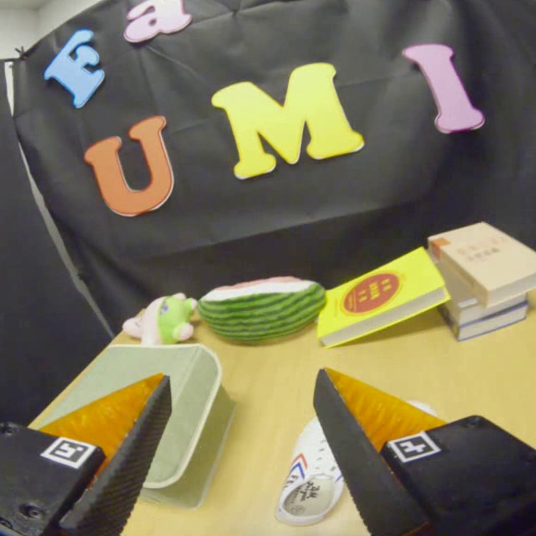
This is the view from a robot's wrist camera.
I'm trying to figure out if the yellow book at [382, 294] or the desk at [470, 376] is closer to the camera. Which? the desk
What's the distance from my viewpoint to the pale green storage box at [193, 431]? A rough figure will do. about 12 inches
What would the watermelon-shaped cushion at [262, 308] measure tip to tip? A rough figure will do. about 11 inches
